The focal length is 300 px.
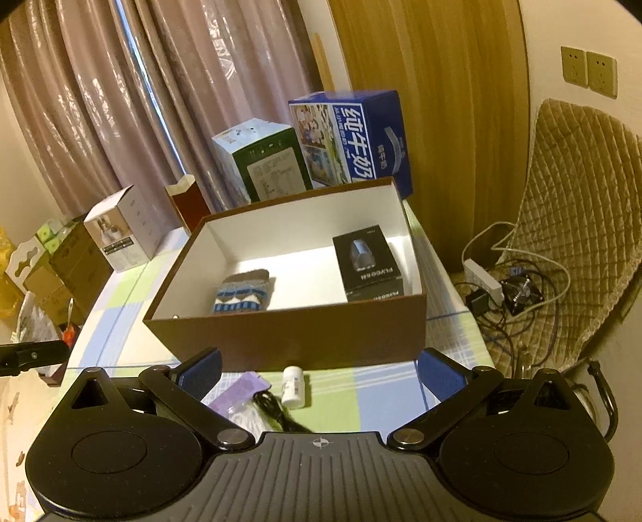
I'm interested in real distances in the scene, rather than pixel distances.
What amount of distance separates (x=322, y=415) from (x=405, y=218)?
259 millimetres

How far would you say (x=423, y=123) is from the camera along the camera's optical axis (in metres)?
0.62

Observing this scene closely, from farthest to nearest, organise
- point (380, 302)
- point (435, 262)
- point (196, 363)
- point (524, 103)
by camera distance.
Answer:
1. point (524, 103)
2. point (435, 262)
3. point (380, 302)
4. point (196, 363)

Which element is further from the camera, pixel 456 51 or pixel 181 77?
pixel 181 77

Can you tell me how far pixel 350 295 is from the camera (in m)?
0.39

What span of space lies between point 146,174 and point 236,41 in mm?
854

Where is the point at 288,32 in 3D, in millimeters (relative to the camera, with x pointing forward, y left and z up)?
(1022, 147, 1107)

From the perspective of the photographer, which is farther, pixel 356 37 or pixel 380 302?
pixel 356 37

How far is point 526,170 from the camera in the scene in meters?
0.71

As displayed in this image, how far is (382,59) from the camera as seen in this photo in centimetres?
52.3

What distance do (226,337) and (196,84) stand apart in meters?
1.37

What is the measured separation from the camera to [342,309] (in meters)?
0.28

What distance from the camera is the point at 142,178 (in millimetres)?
1392

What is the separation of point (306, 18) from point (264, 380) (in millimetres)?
1310

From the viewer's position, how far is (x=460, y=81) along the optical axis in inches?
21.77

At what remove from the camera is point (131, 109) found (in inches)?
44.40

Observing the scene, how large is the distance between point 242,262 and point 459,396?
539 millimetres

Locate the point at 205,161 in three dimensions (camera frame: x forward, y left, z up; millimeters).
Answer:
(1401, 602, 600)

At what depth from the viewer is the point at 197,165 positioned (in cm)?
139.7

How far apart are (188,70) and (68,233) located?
3.159ft

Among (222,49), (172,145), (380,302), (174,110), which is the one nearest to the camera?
(380,302)

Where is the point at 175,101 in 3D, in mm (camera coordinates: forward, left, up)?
(1151, 708, 850)
